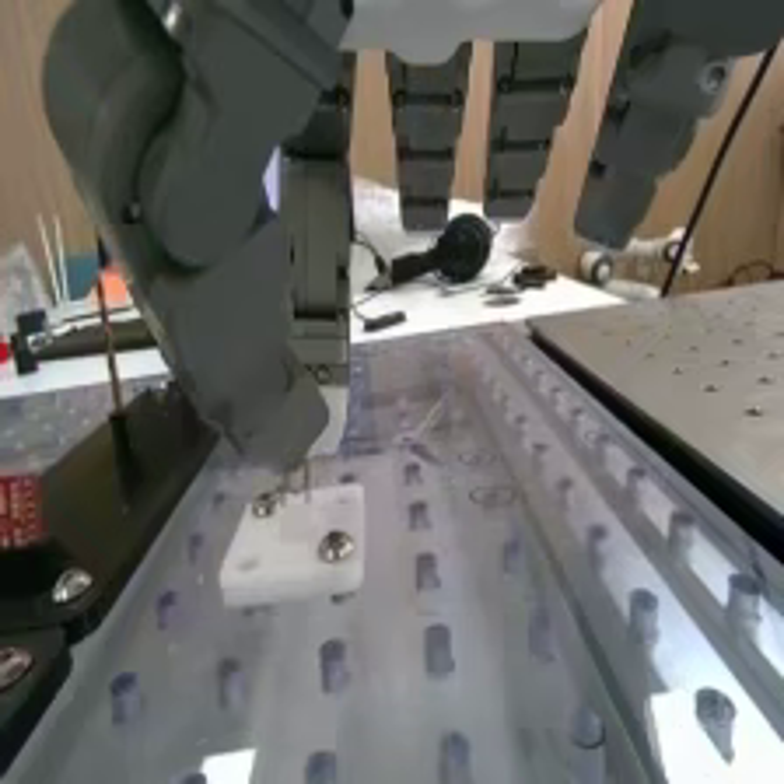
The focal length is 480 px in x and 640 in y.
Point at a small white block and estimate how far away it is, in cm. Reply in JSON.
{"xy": [264, 565], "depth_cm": 13.3}
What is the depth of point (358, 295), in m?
0.944
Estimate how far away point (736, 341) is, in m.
0.266
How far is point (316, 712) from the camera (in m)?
0.101
